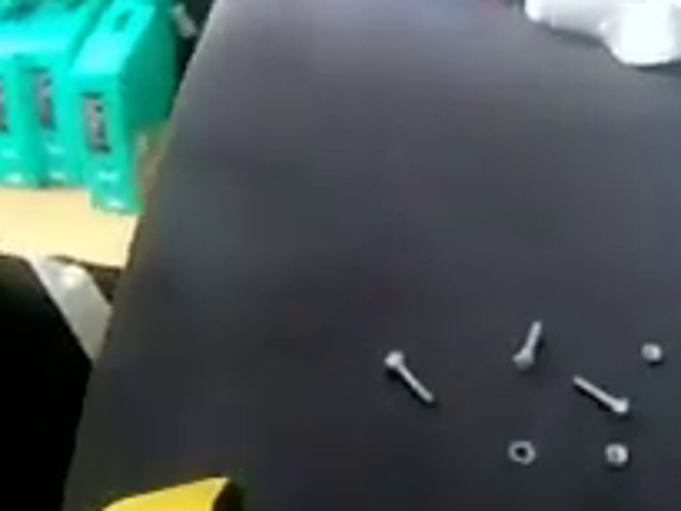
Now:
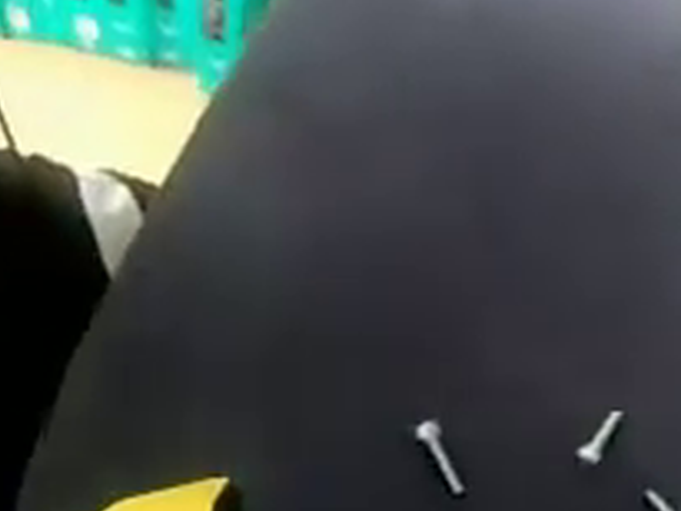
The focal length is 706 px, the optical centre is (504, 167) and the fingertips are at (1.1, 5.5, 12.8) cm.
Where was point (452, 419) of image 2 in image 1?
[412, 354]
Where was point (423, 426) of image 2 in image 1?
[390, 357]
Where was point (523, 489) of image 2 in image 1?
[481, 396]
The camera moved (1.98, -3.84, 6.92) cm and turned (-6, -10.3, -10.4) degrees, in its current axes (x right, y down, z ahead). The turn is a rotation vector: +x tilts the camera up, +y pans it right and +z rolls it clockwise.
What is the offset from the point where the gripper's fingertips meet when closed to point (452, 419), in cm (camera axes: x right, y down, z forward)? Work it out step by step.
Same point in image 1: (412, 354)
Lens distortion: small
Corrected for the turn = (412, 354) rotated by (6, 10.3, 10.4) degrees = (515, 268)
Disparity in y = 268 − 419 = -151 px
Pixels from centre = 268 − 167 = 101 px
Depth = (focal length × move down − pixels from centre × move ahead) / disparity = (706 × (-3.84) − 101 × 6.92) / (-151) = (-2711.04 − 698.92) / (-151) = -3409.96 / (-151) = 22.6 cm
Right of the camera ≈ -1.7 cm
Down from the camera ≈ 8.5 cm
From the fingertips = (right, down, depth) − fingertips = (-1.7, 8.5, 22.6) − (1.1, 5.5, 12.8) = (-2.8, 3.0, 9.8) cm
Would the fingertips close on that exact spot? no
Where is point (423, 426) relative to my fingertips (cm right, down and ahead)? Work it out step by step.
Same point in image 1: (390, 357)
Lens distortion: significant, but it mostly cancels in the depth
Corrected for the turn = (390, 357) rotated by (6, 10.3, 10.4) degrees = (494, 266)
Disparity in y = 266 − 426 = -160 px
Pixels from centre = 266 − 167 = 99 px
Depth = (focal length × move down − pixels from centre × move ahead) / disparity = (706 × (-3.84) − 99 × 6.92) / (-160) = (-2711.04 − 685.08) / (-160) = -3396.12 / (-160) = 21.2 cm
Right of the camera ≈ -2.6 cm
Down from the camera ≈ 8.2 cm
From the fingertips = (right, down, depth) − fingertips = (-2.6, 8.2, 21.2) − (1.1, 5.5, 12.8) = (-3.7, 2.7, 8.4) cm
Would the fingertips close on that exact spot? no
